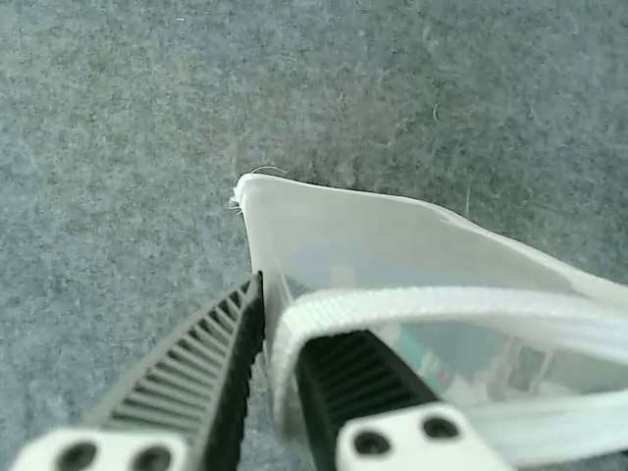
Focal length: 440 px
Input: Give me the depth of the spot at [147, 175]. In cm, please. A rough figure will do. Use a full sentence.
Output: Seen from the camera, the spot at [147, 175] lies at a depth of 28cm.
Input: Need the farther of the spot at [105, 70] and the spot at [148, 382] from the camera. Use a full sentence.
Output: Out of the spot at [105, 70] and the spot at [148, 382], the one further from the camera is the spot at [105, 70].
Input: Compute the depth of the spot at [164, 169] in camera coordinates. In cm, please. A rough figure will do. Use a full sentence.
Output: The z-distance from the camera to the spot at [164, 169] is 28cm.
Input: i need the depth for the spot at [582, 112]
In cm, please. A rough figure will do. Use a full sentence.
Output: The spot at [582, 112] lies at roughly 29cm from the camera.
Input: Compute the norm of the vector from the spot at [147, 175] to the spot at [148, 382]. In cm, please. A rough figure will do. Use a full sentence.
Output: The actual distance between the spot at [147, 175] and the spot at [148, 382] is close to 21cm.
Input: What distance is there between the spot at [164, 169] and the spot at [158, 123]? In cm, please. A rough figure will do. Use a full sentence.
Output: The spot at [164, 169] and the spot at [158, 123] are 3cm apart.
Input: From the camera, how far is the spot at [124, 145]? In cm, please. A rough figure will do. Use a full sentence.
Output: The estimated depth of the spot at [124, 145] from the camera is 28cm.
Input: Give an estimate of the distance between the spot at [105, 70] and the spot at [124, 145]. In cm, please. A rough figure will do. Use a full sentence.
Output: As the crow flies, the spot at [105, 70] to the spot at [124, 145] is 5cm.
